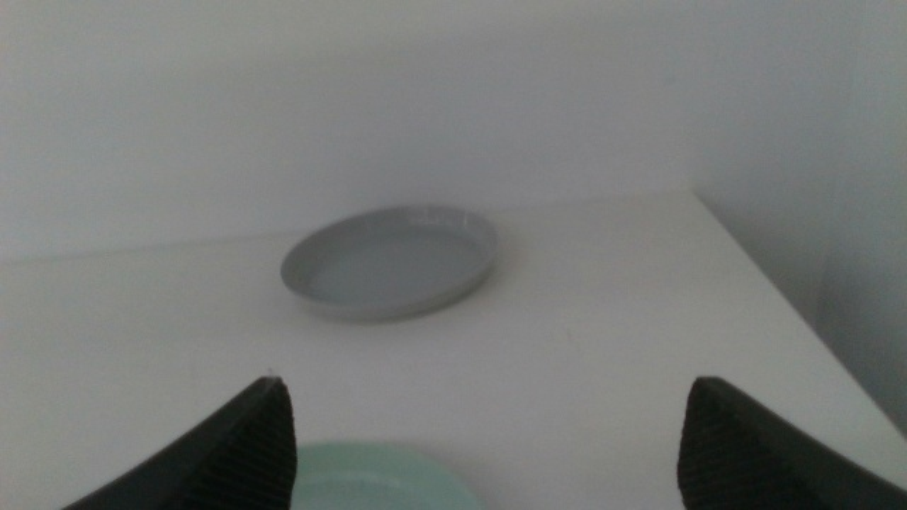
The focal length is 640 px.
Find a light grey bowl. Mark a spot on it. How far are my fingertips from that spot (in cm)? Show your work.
Where the fingertips would meet: pixel (489, 424), depth ≈ 11.9 cm
Light grey bowl: pixel (398, 259), depth ≈ 56.7 cm
Ahead = object depth − fingertip depth = 56.7 − 11.9 = 44.8 cm
Right of the fingertips ≈ -5.5 cm
Down from the fingertips ≈ -2.6 cm
Straight-line distance = √(ahead² + right² + down²) = √(44.8² + (-5.5)² + (-2.6)²) = 45.2 cm
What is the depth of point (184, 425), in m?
0.401
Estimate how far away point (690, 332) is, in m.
0.436
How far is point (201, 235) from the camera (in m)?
0.661
